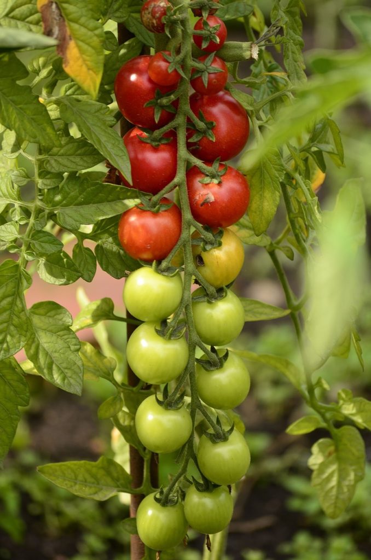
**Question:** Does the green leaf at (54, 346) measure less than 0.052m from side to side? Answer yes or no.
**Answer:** yes

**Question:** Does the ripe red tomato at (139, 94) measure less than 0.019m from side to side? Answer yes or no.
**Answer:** no

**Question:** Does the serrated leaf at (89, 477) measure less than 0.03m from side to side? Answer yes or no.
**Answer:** yes

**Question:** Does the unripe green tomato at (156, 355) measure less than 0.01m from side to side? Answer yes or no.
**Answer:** no

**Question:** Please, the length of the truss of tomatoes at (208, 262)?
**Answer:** approximately 0.248m

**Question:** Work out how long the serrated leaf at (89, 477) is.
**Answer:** approximately 0.050m

